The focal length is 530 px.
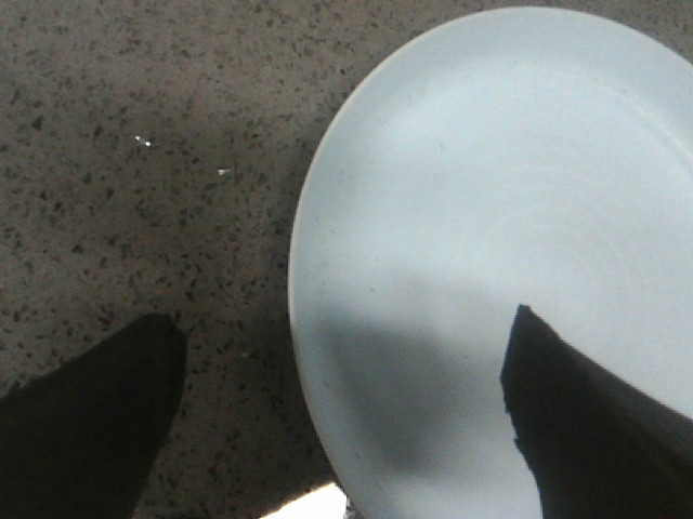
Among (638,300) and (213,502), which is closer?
(213,502)

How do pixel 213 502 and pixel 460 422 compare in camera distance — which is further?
pixel 460 422

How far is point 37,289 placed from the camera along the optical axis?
5.73 inches

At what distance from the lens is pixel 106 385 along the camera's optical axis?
0.269 feet

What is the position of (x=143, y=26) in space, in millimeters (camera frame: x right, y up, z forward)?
(-64, 66, 169)

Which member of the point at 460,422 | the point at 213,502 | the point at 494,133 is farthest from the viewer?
the point at 494,133

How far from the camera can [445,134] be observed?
0.180 meters

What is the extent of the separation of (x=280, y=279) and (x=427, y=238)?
50 millimetres

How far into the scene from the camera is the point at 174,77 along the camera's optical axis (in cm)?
16.8

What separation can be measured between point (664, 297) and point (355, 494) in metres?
0.134

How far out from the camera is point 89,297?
5.83 inches

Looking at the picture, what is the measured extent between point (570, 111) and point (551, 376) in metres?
0.131

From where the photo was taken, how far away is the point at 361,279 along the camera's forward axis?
0.541ft

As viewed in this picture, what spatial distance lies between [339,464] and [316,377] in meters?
0.022

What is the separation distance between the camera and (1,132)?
0.152 meters

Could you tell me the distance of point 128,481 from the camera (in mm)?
90

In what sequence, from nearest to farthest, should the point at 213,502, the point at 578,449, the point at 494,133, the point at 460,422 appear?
the point at 578,449
the point at 213,502
the point at 460,422
the point at 494,133

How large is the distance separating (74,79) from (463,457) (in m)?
0.164

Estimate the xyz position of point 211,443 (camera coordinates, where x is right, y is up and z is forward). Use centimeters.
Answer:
(-3.8, -5.8, 14.8)

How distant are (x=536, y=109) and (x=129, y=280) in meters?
0.147

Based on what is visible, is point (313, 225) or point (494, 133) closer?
point (313, 225)

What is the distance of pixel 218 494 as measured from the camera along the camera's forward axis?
0.478ft

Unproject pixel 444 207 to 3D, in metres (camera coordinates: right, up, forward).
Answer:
(0.033, 0.010, 0.179)
